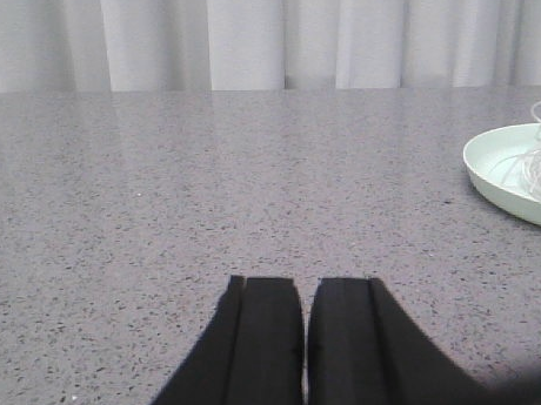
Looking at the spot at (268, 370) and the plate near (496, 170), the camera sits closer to the spot at (268, 370).
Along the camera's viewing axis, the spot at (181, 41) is 28 inches out.
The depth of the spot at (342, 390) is 3 inches.
